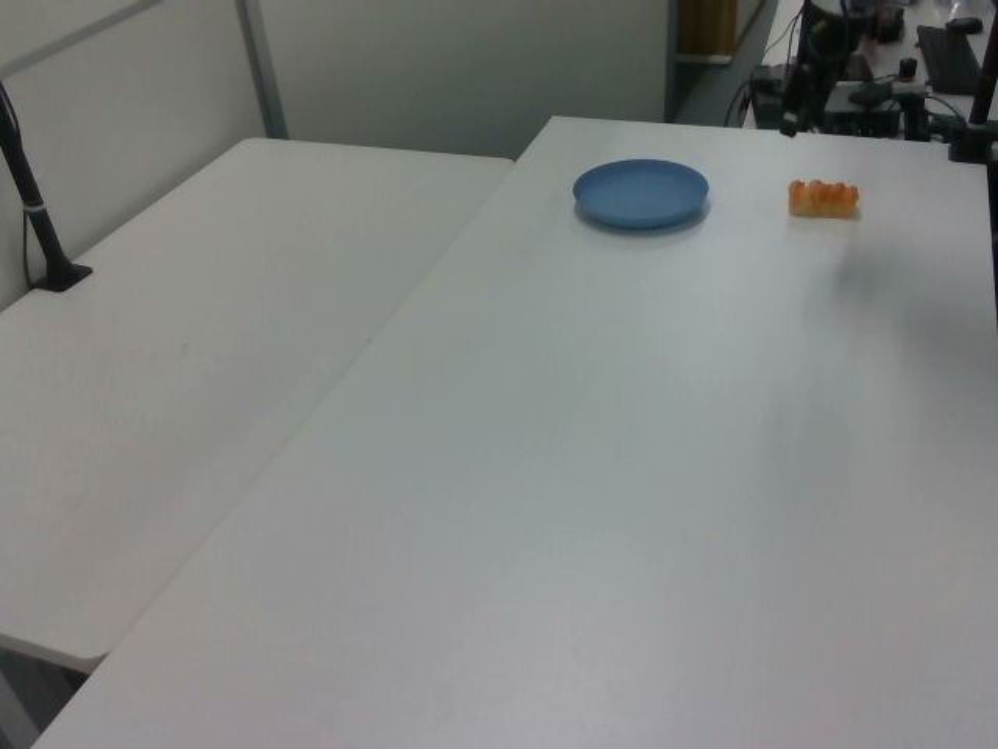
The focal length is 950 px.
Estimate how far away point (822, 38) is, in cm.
120.2
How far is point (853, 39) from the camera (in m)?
1.202
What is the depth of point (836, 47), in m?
1.203
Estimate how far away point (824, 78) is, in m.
1.240
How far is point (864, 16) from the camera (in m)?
1.204
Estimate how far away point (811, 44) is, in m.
1.215
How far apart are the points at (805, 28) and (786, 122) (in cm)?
11.8
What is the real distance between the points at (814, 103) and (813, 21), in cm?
15.7
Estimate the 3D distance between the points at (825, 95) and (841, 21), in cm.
14.7
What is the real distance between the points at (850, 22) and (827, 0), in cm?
4.5
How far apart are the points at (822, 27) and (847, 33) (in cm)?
3.2
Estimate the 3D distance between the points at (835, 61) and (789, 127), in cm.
10.1
